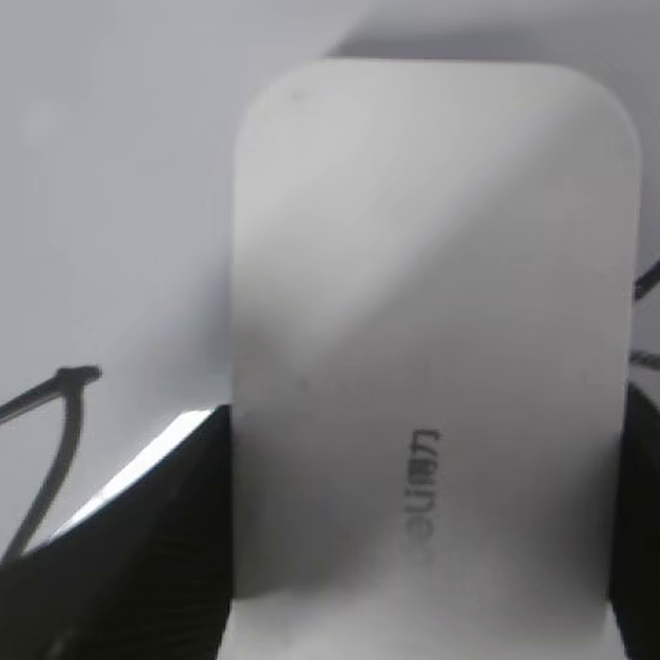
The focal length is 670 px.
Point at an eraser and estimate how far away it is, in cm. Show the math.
Pixel: (432, 373)
Opposite edges: (233, 359), (626, 359)
Apparent size = 626 − 233 = 393 px
Physical size ≈ 6.0 cm
Distance = focal length × physical size / apparent size = 670 × 6.0 / 393 = 10.2 cm
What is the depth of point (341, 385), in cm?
10.2
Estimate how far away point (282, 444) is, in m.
0.103
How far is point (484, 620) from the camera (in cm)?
10.6
